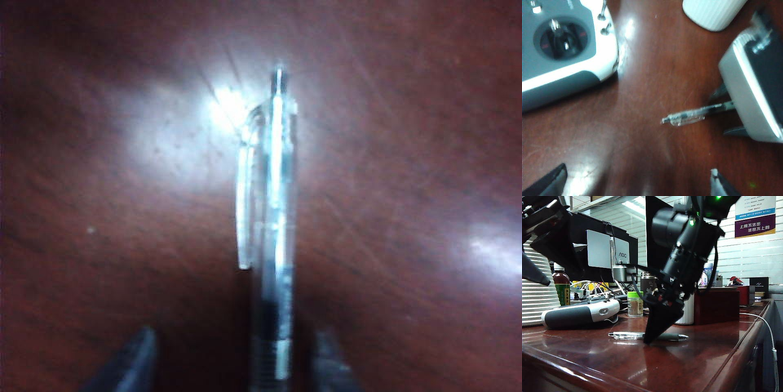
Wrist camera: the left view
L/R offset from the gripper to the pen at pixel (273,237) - 11 millimeters right
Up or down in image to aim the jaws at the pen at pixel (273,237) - up
